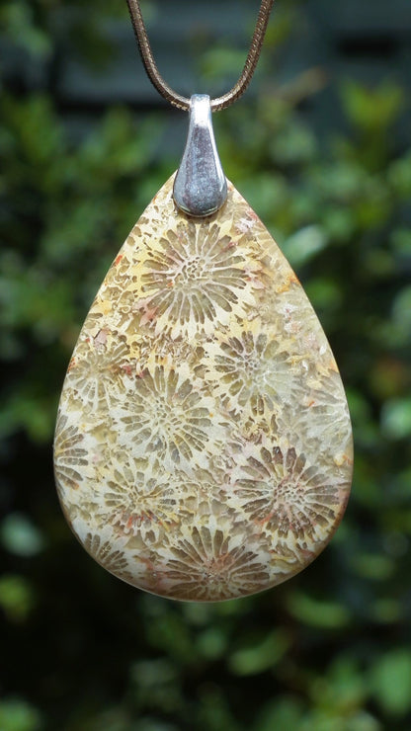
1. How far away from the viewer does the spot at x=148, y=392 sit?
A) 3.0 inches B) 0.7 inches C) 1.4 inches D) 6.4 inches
D)
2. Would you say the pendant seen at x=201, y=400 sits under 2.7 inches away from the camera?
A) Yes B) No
B)
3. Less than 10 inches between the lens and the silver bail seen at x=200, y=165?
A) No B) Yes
B)
